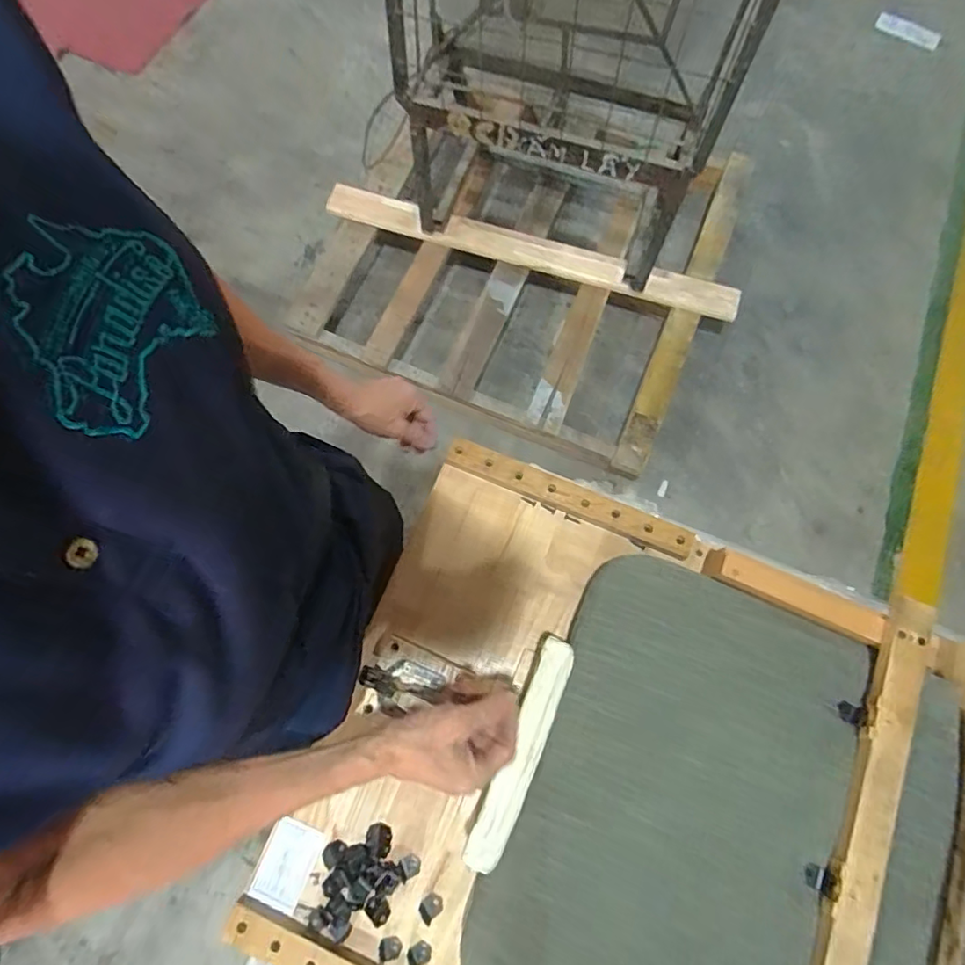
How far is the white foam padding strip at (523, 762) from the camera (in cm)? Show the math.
Endpoints: (562, 641), (475, 873)
Real size ≈ 23.1 cm
Size in the image = √((562 − 475)² + (873 − 641)²) = 248 px
Focal length ≈ 560 px
Distance = focal length × real size / size in the image = 560 × 23.1 / 248 = 52.2 cm
